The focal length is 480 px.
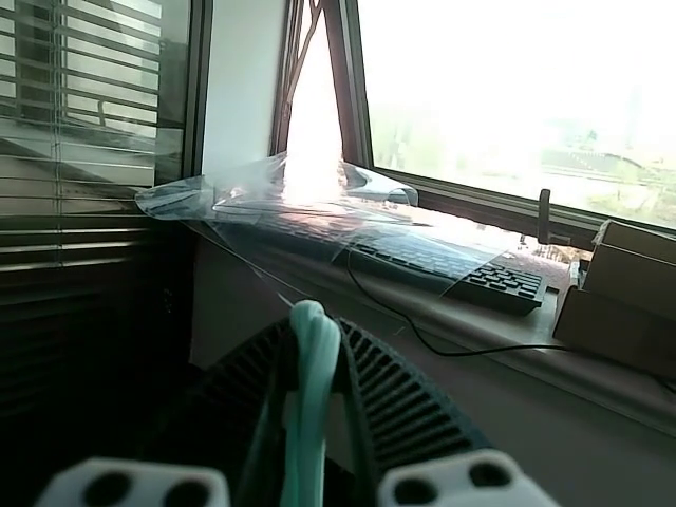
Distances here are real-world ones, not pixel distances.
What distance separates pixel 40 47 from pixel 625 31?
0.79 metres

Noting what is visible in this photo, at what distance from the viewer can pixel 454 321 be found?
478 millimetres

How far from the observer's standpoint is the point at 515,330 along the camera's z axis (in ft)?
1.52

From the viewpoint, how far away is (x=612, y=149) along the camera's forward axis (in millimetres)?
721

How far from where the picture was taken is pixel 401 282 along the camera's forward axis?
54.2cm

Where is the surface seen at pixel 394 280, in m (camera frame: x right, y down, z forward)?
(0.069, 0.037, 0.546)

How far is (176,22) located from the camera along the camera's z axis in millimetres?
741

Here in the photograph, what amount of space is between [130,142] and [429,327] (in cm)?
54.2

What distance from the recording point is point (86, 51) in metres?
0.67

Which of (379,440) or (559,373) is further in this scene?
(559,373)

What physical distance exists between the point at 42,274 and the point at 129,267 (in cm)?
12.7

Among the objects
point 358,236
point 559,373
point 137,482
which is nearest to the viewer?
point 137,482

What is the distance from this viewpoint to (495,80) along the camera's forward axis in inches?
31.30

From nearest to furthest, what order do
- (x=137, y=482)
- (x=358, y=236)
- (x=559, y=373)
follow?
(x=137, y=482), (x=559, y=373), (x=358, y=236)

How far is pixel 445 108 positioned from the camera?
0.86 m

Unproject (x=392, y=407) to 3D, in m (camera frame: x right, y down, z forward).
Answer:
(0.012, 0.032, 0.097)

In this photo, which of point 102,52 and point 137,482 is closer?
point 137,482

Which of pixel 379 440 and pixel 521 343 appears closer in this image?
pixel 379 440

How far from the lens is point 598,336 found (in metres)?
0.41

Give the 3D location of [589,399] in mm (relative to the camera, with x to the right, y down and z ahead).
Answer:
(219, 130, 412)

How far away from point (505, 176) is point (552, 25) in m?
0.24

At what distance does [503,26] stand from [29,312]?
32.94 inches

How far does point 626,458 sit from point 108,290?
72.6cm
